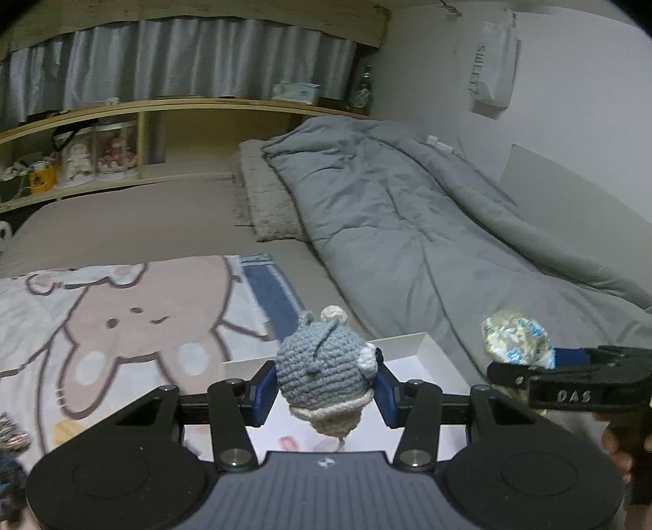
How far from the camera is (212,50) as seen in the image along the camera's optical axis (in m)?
0.884

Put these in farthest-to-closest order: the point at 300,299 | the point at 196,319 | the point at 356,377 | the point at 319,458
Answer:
the point at 300,299
the point at 196,319
the point at 356,377
the point at 319,458

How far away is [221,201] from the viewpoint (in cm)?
87.3

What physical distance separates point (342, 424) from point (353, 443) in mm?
242

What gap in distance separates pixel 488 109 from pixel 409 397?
1.080 m

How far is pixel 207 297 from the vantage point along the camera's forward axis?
0.501 metres

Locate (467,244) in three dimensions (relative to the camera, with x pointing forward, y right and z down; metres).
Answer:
(0.574, 0.288, -0.112)

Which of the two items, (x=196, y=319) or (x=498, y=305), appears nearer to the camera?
(x=498, y=305)

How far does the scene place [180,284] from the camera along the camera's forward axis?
51.1cm

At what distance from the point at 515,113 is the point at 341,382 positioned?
1025 millimetres

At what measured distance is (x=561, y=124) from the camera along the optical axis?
57.0 centimetres

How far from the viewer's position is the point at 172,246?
2.114 feet

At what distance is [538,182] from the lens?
2.245ft

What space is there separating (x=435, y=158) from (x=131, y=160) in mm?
1008

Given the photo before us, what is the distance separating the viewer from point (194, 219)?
772 mm

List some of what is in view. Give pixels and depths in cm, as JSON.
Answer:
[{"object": "white cardboard tray", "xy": [411, 347], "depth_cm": 47.0}, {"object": "cartoon blanket", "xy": [122, 310], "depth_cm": 43.4}, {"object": "grey crocheted mouse toy", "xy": [322, 363], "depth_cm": 12.5}]

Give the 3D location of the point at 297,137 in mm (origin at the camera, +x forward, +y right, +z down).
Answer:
(715, -78, -420)

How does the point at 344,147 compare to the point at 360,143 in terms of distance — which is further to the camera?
the point at 360,143
